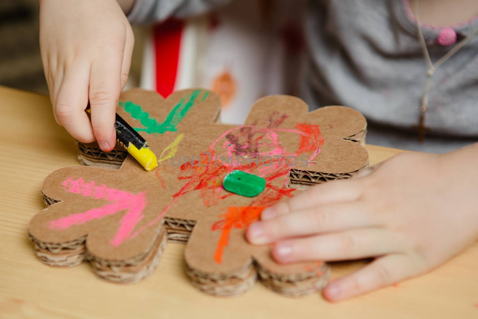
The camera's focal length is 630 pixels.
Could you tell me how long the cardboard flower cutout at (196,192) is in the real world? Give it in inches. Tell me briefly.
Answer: A ruler laid along the cardboard flower cutout at (196,192) would read about 7.3 inches.
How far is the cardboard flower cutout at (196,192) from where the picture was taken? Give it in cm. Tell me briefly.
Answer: From the lens, the cardboard flower cutout at (196,192) is about 33.3 centimetres away.
